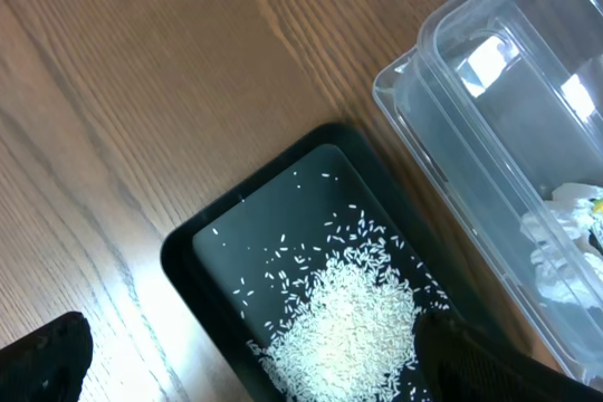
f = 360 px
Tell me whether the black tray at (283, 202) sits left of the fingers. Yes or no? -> No
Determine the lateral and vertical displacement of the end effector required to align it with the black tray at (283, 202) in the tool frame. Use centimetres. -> Go 3.0 cm right and 7.0 cm down.
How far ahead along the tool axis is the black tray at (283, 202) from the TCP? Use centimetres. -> The black tray at (283, 202) is 21.8 cm ahead.
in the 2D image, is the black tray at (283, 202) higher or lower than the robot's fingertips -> The black tray at (283, 202) is higher in the 2D image.
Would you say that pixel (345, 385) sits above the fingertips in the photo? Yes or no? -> No.
